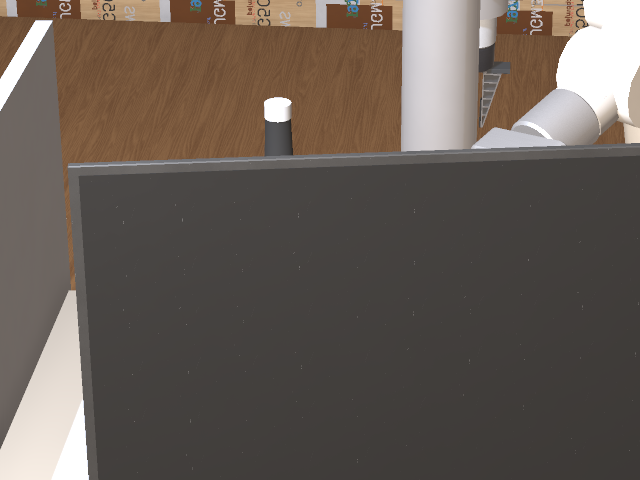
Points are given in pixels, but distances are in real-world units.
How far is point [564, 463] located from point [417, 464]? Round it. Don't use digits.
fourteen centimetres

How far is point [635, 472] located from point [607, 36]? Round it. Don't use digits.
forty-seven centimetres

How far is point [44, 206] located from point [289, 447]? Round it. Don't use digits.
sixty-two centimetres

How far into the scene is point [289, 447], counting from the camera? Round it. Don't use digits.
two hundred four centimetres

